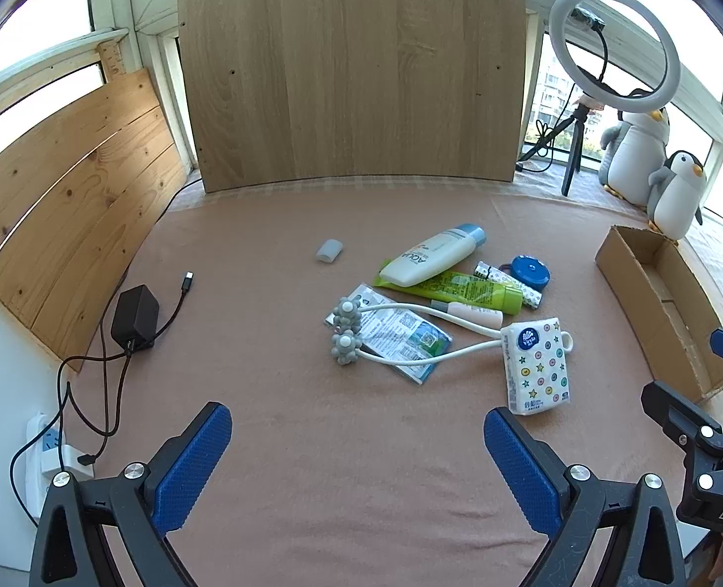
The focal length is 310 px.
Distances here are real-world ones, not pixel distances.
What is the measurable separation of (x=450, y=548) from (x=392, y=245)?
34.6 cm

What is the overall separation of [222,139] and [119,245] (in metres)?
0.26

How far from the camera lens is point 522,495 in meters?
0.07

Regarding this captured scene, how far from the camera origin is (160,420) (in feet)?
0.80

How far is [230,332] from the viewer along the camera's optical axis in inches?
12.31

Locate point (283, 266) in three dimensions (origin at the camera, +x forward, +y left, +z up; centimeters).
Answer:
(37.6, 9.8, 3.4)

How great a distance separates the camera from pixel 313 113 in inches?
17.68

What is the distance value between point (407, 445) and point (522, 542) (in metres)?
0.14

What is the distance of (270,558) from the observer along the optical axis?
167 millimetres

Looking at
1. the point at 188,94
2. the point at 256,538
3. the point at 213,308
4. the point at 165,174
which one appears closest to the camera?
the point at 256,538

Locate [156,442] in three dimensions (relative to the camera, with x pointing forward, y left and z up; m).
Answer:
(0.227, 0.205, -0.145)

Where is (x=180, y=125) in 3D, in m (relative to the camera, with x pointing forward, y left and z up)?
(0.518, 0.397, 0.383)

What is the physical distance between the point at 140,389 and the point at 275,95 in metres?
0.48

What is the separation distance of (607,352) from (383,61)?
52.9cm

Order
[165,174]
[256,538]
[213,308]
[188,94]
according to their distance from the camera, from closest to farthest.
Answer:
[256,538]
[213,308]
[188,94]
[165,174]

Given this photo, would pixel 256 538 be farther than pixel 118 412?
No

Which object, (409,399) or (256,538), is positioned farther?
(409,399)

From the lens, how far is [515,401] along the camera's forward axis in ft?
0.77

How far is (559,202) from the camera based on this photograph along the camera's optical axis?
0.48 metres

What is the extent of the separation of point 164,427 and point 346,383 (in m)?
0.20

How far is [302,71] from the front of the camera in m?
0.40

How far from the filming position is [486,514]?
0.19 metres
